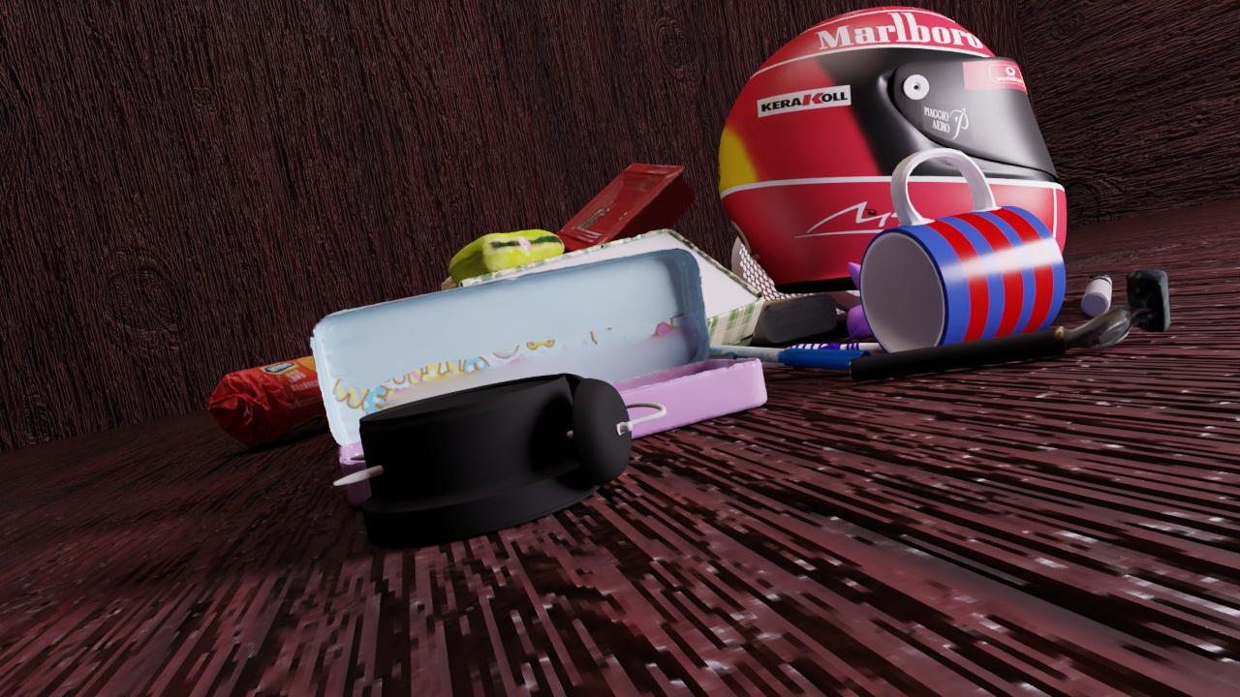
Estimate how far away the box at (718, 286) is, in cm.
62.2
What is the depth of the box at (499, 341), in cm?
45.0
